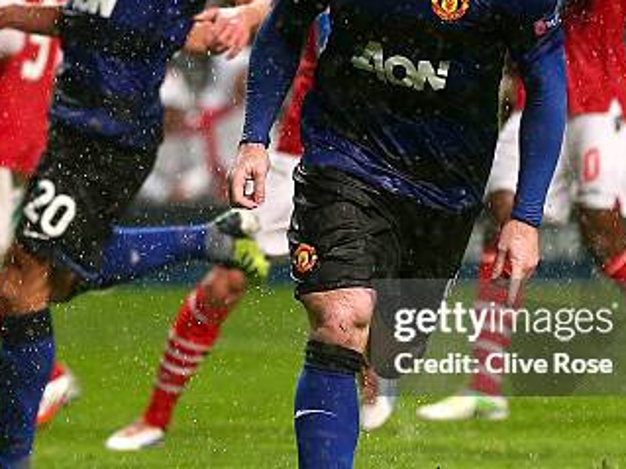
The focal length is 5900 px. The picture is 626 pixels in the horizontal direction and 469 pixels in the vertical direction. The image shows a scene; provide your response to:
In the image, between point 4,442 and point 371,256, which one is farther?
point 4,442

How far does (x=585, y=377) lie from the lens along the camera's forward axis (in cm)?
2297

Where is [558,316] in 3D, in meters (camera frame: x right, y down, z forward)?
(1.06, 0.36, 25.54)

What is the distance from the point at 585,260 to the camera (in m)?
31.7

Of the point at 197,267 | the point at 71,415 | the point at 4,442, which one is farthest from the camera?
the point at 197,267

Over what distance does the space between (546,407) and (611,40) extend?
1422 millimetres

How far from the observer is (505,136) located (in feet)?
67.8

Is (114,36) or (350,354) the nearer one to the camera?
(350,354)

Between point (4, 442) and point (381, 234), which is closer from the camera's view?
point (381, 234)

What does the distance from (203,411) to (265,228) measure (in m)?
2.11

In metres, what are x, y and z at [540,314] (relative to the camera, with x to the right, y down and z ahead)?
(0.97, 0.34, 25.23)

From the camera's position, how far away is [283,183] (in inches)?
786

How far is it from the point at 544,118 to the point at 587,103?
26.1ft

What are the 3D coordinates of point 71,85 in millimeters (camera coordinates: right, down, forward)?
(-727, -449, 17742)

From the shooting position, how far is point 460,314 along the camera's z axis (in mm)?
24556

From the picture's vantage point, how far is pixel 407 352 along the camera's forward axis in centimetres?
1537

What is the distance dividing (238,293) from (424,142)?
5972 mm

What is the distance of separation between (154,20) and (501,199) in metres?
3.10

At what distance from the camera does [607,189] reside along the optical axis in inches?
823

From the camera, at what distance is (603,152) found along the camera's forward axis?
20930mm

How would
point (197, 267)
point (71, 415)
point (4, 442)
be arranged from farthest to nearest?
point (197, 267) > point (71, 415) > point (4, 442)

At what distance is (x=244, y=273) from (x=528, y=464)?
1.55 metres

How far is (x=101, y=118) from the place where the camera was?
17618 mm
